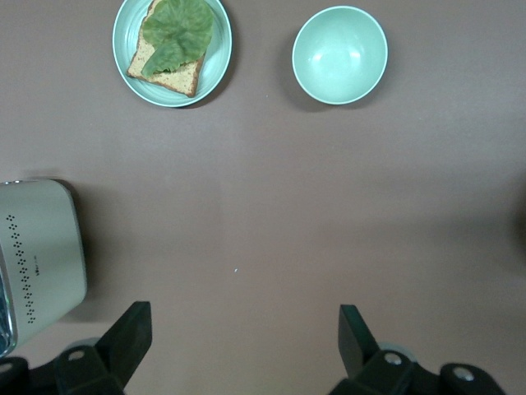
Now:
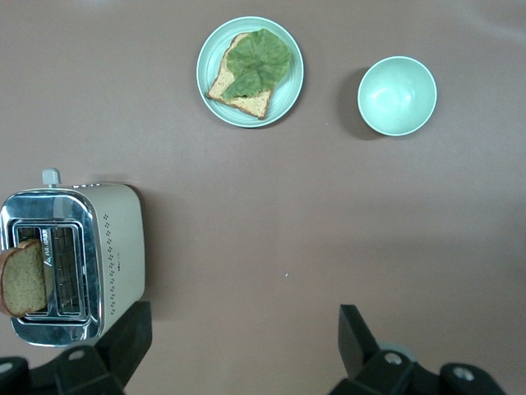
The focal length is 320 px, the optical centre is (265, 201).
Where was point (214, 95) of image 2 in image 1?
[135, 73]
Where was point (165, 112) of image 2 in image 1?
[89, 96]
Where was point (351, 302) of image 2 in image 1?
[309, 298]
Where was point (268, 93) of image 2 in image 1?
[194, 65]
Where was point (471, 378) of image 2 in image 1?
on the gripper
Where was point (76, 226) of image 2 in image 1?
out of view
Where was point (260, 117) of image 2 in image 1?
[187, 94]
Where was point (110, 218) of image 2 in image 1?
[18, 219]
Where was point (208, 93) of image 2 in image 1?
[128, 71]
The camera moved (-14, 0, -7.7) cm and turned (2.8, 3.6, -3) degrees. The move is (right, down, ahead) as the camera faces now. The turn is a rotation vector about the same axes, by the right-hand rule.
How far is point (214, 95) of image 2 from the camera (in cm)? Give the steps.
Same point in image 1: (135, 73)
Lens distortion: small
Without the rotation = (135, 73) rotated by (-2.8, -3.6, 3) degrees = (120, 80)
Parallax in x = 120 − 214 = -94 px
Pixels from centre = 120 − 265 = -145 px
Depth = (focal length × move right − pixels from centre × move ahead) / parallax = (320 × (-14) − (-145) × (-7.7)) / (-94) = (-4480 − 1116.5) / (-94) = -5596.5 / (-94) = 59.5 cm
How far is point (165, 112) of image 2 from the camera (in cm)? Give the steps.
Same point in image 1: (89, 96)
Lens distortion: small
Without the rotation = (89, 96) rotated by (-2.8, -3.6, 3) degrees = (70, 100)
Parallax in x = 70 − 165 = -95 px
Pixels from centre = 70 − 265 = -195 px
Depth = (focal length × move right − pixels from centre × move ahead) / parallax = (320 × (-14) − (-195) × (-7.7)) / (-95) = (-4480 − 1501.5) / (-95) = -5981.5 / (-95) = 63.0 cm
